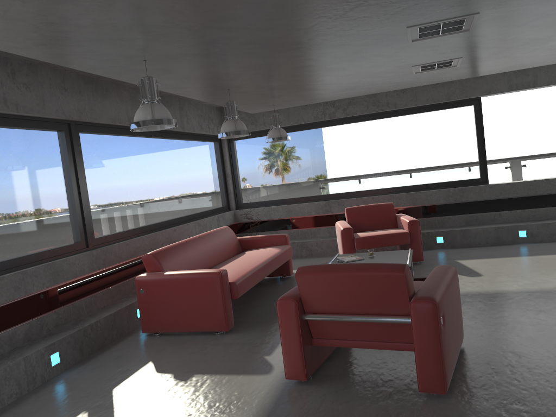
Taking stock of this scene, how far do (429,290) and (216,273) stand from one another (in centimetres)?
235

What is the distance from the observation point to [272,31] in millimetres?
3628

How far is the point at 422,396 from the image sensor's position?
10.4 ft

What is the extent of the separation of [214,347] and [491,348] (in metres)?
2.44

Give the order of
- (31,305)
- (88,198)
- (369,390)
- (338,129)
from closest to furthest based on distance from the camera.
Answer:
(369,390) → (31,305) → (88,198) → (338,129)

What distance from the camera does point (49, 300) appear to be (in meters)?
4.81

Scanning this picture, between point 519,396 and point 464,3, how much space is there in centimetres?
273

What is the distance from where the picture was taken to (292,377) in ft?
11.7

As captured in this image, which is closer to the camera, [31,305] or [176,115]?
[31,305]

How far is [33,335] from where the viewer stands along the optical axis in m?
4.57

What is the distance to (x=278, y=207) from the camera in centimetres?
929

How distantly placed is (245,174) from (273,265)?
3.72 meters

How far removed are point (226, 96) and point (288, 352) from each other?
12.1 feet

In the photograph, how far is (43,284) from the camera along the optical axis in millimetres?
4748

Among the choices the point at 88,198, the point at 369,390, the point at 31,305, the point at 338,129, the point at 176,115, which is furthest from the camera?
the point at 338,129

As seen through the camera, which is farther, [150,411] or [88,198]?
[88,198]

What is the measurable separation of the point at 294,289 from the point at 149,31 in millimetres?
2133

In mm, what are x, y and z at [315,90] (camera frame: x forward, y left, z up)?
(6545, -513, 1605)

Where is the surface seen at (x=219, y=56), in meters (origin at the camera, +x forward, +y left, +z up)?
(4.15, 0.50, 1.31)

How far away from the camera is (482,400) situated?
3.04m

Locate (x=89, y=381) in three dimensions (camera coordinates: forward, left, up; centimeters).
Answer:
(415, 162, -149)

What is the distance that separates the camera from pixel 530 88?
788cm

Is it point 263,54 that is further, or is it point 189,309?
point 189,309
